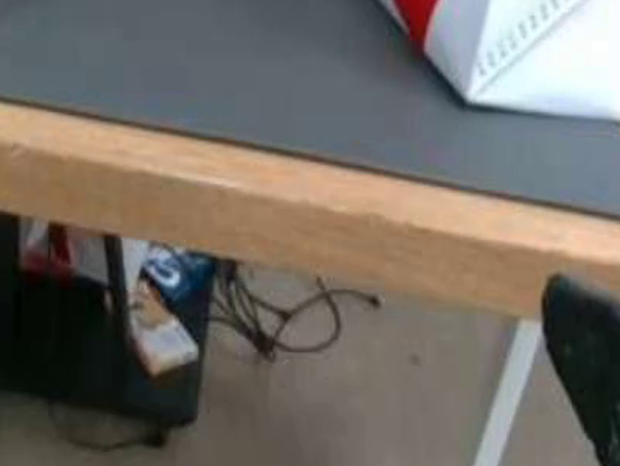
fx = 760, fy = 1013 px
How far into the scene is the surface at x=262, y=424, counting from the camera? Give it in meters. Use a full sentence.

The camera is separated from the surface at x=262, y=424 by 1.376 meters.

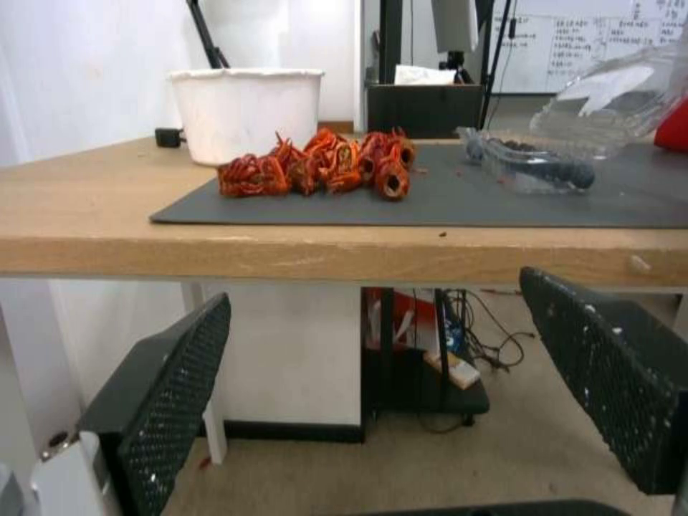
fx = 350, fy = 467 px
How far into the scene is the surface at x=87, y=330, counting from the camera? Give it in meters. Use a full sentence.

The camera is separated from the surface at x=87, y=330 by 1.116 meters.

